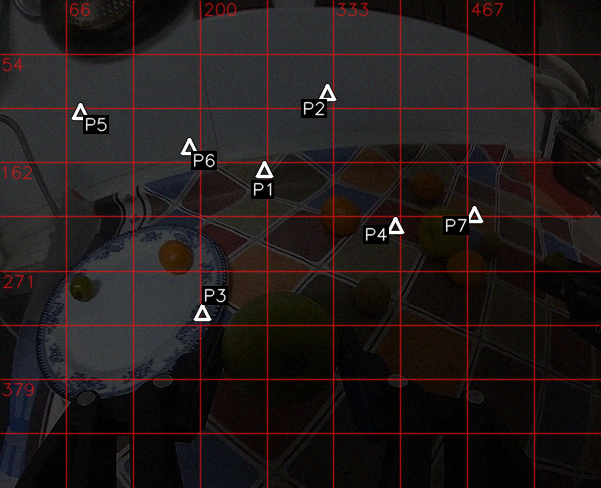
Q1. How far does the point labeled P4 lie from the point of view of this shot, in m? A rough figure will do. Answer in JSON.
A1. {"answer_m": 0.29}

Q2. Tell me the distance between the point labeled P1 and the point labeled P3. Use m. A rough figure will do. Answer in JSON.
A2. {"answer_m": 0.22}

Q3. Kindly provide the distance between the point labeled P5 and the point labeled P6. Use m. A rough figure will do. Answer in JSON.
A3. {"answer_m": 0.18}

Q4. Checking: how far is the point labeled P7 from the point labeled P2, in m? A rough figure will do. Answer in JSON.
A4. {"answer_m": 0.25}

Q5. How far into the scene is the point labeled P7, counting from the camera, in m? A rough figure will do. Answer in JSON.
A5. {"answer_m": 0.30}

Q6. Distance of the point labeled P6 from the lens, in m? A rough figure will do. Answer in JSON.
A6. {"answer_m": 0.34}

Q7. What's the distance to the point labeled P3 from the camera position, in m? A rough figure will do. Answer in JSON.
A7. {"answer_m": 0.20}

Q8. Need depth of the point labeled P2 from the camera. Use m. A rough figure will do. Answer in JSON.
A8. {"answer_m": 0.33}

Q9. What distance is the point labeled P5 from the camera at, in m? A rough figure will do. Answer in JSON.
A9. {"answer_m": 0.25}

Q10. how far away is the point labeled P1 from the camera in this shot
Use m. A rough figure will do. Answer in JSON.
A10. {"answer_m": 0.35}

